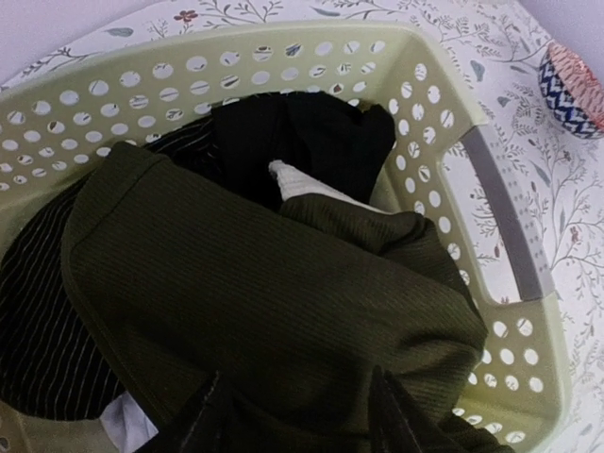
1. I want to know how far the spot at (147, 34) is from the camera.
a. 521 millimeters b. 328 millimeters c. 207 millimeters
c
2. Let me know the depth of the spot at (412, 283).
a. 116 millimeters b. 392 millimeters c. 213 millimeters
a
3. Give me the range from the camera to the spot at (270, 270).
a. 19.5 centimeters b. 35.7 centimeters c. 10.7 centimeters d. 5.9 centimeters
c
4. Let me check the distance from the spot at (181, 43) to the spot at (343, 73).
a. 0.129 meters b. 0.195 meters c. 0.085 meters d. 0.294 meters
c
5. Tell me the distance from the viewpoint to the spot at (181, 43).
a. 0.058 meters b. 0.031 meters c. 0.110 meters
c
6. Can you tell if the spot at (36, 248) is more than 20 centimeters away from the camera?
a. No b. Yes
a
